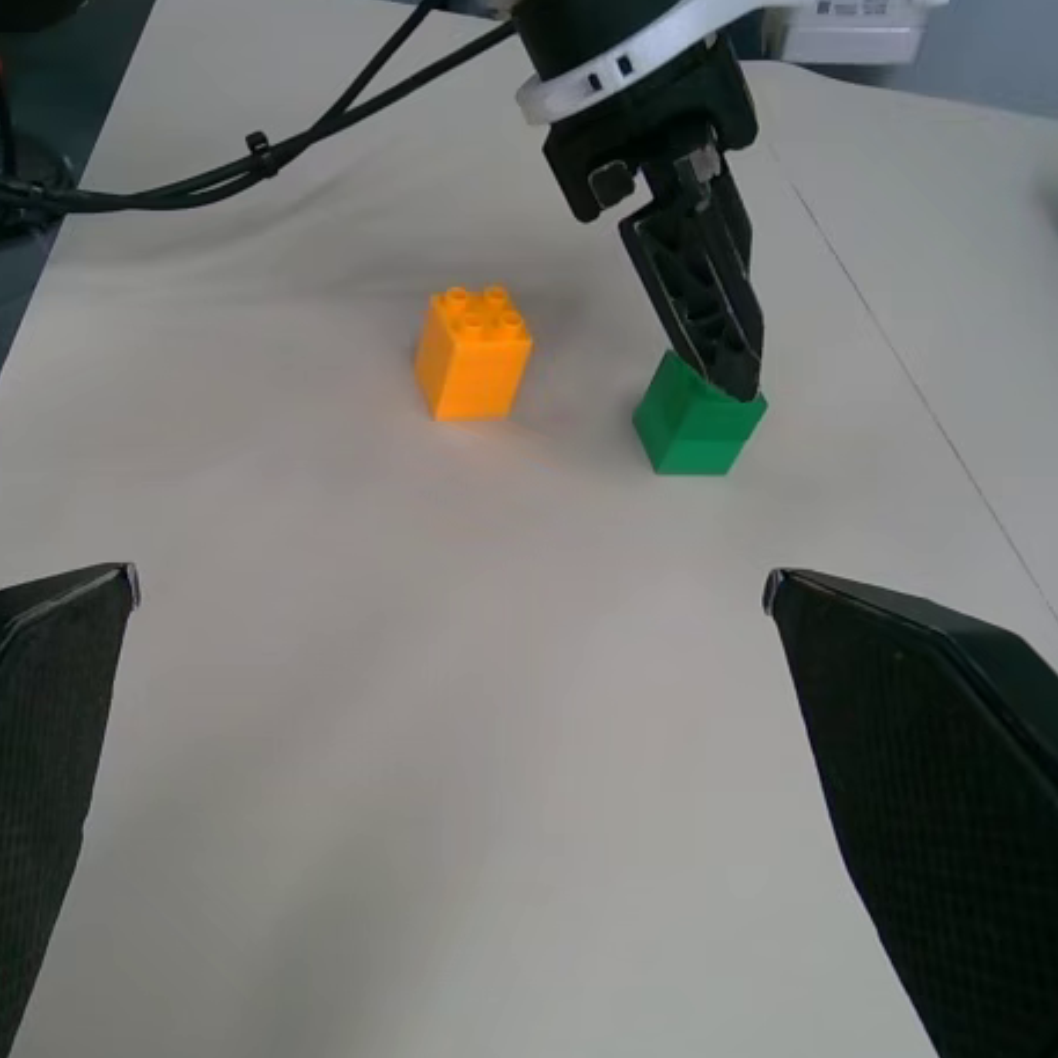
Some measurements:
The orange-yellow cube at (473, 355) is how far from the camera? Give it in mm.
About 327 mm from the camera.
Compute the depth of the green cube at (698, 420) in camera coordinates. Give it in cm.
About 33.2 cm from the camera.
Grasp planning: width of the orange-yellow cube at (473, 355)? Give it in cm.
Close to 4.4 cm.
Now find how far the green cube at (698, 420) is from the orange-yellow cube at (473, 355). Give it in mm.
The distance is about 85 mm.
